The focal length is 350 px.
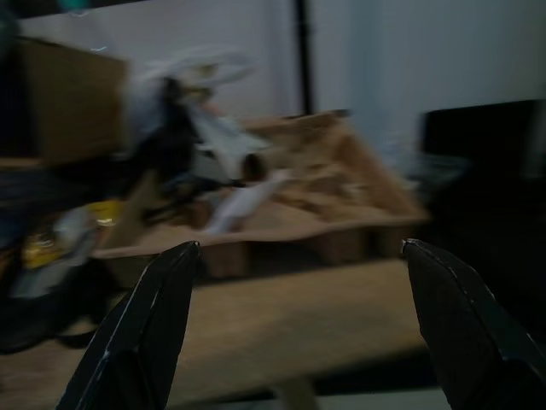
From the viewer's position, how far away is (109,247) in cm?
32.2

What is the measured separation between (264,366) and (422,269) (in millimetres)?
194

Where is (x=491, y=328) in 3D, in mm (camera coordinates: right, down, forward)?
(44, 26, 69)

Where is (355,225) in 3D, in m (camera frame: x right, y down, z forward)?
(0.074, 0.023, 0.313)

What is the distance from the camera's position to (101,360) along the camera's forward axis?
2.63 inches

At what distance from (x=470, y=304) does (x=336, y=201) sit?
12.81 inches

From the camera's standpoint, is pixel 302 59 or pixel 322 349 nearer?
pixel 322 349

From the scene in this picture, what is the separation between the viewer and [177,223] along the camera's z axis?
15.32 inches

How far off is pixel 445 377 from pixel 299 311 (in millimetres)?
214

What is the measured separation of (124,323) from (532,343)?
0.271 ft

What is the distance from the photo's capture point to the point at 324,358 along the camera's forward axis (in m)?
0.254

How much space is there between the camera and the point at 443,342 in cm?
8.4

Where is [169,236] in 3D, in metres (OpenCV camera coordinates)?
(-0.111, 0.039, 0.371)

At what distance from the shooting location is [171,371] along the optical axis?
3.35 inches

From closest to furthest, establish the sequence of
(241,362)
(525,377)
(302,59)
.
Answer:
(525,377), (241,362), (302,59)

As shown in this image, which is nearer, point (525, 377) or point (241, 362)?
point (525, 377)

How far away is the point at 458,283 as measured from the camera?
80mm

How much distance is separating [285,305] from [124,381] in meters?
0.238

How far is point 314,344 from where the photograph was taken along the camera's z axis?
26.3 centimetres

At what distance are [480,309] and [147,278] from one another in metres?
0.075

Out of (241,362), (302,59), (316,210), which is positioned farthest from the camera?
(302,59)

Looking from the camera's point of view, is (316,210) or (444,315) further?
(316,210)

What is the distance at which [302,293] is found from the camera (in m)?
0.304
